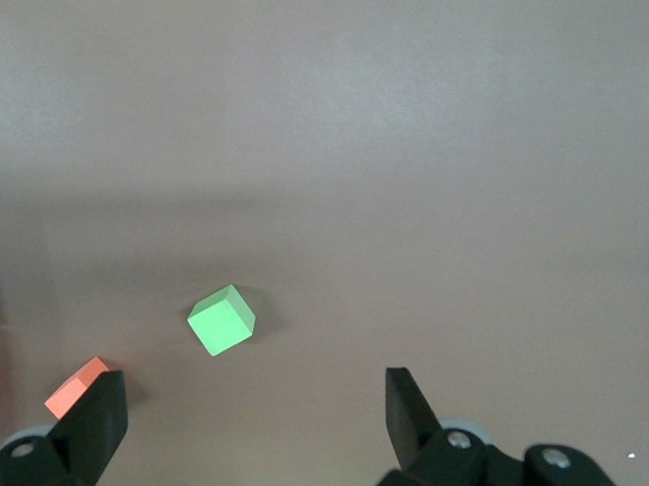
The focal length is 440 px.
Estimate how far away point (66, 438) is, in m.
0.113
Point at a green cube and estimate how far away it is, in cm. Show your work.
Position in the image: (221, 320)
Edge pixels: (198, 337), (246, 305)
Span in the image = √((246 − 198)² + (337 − 305)²) = 58 px
Physical span ≈ 7.4 cm
Depth = focal length × physical span ÷ span in the image = 440 × 7.4 ÷ 58 = 56.1 cm
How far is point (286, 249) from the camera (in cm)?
59.8
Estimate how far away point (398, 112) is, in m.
0.565
